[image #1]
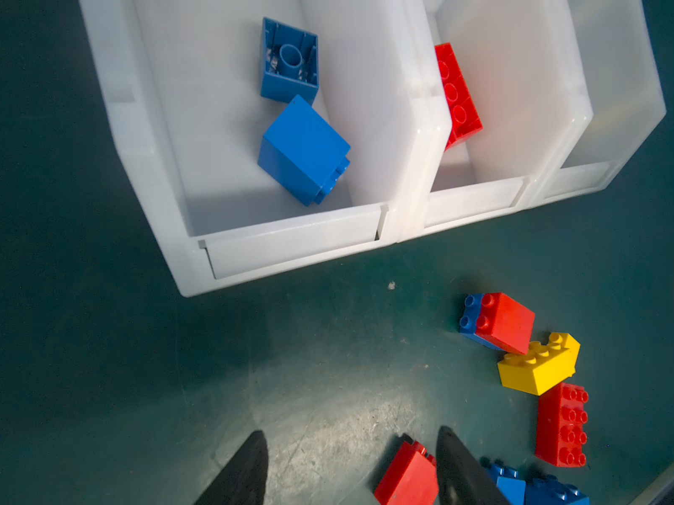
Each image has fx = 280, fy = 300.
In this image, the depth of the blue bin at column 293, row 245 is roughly fourteen centimetres.
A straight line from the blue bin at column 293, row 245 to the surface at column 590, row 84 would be thirty centimetres long.
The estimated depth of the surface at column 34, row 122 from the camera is fifteen centimetres.
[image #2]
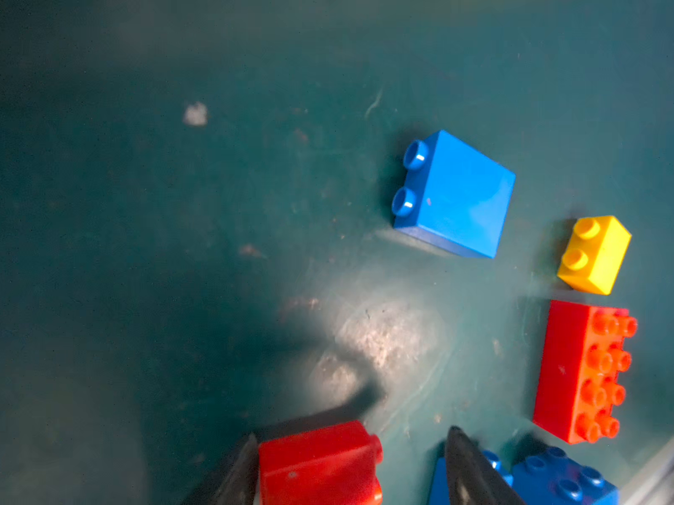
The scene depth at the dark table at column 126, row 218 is eight centimetres.
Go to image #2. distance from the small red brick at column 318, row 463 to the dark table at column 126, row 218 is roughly nine centimetres
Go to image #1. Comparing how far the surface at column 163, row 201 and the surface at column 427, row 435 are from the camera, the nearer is the surface at column 163, row 201.
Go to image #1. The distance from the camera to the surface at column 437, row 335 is twenty-one centimetres.
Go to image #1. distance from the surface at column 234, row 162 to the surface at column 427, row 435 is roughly twenty-two centimetres
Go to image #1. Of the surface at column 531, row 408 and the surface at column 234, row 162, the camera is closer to the surface at column 234, row 162.
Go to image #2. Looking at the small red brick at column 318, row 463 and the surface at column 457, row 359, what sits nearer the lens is the small red brick at column 318, row 463.
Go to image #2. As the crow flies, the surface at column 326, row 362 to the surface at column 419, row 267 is five centimetres.
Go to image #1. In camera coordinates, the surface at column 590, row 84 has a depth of twenty-five centimetres.
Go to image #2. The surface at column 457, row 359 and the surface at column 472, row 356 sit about one centimetre from each other.
